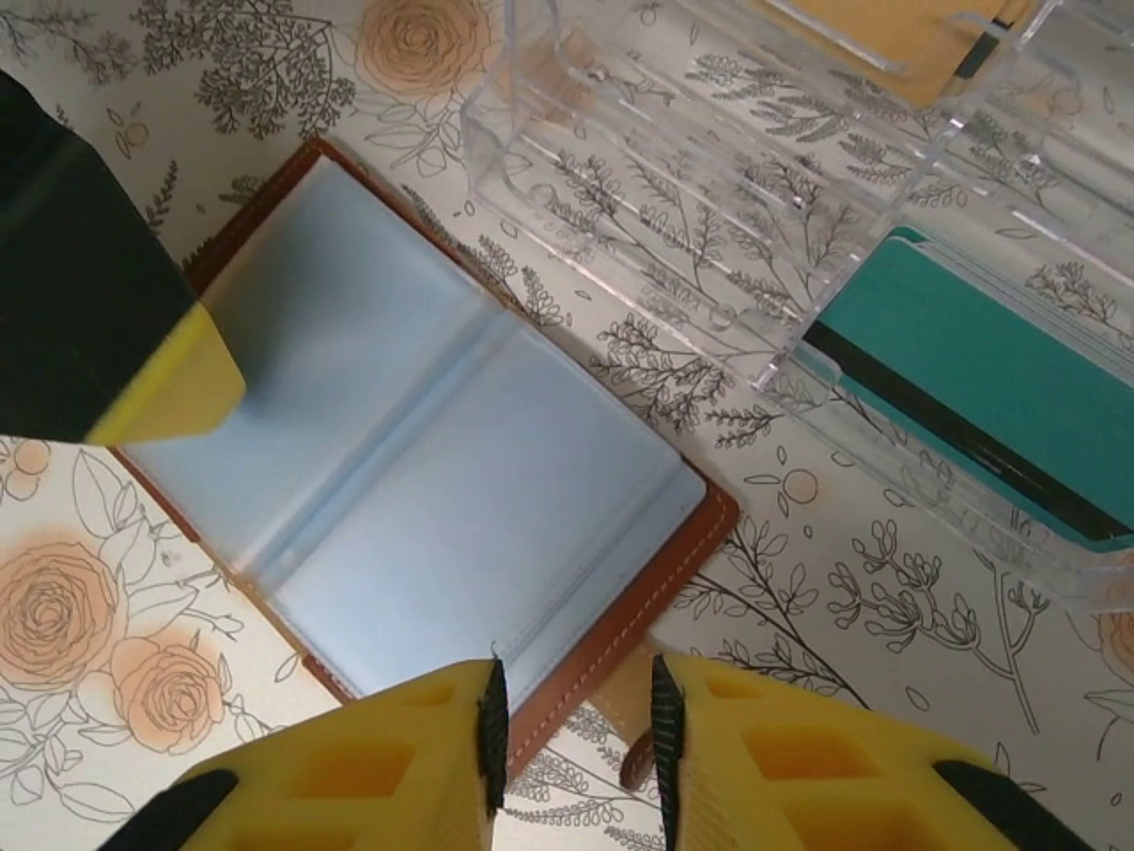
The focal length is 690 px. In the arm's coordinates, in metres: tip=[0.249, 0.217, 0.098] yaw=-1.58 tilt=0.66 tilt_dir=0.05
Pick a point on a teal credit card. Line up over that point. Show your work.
Teal credit card: pixel (931, 344)
Going straight down, the gripper lands at: (593, 639)
Gap right in the image ~ 0.074 m
Gap up in the image ~ 0.062 m
Image right, in the arm's axes = (cos(yaw), sin(yaw)) = (cos(-1.58), sin(-1.58)) = (-0.009, -1.000)
Image up, in the arm's axes = (-sin(yaw), cos(yaw)) = (1.000, -0.009)
Move = gap right * image right + gap up * image up = 0.074 * (-0.009, -1.000) + 0.062 * (1.000, -0.009) = (0.061, -0.075) m
Target = tip + move = (0.249, 0.217) + (0.061, -0.075) = (0.310, 0.142) m
Length of the move = sqrt(0.061**2 + (-0.075)**2) = 0.097 m
Already lined up (within 0.02 m)? 0.097 >= 0.02, so no
